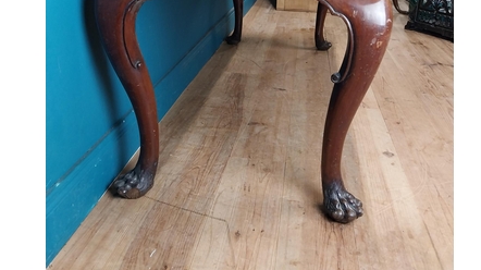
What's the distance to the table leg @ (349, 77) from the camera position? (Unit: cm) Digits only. 123.9
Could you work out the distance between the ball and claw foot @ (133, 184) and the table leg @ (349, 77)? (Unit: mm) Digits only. 594
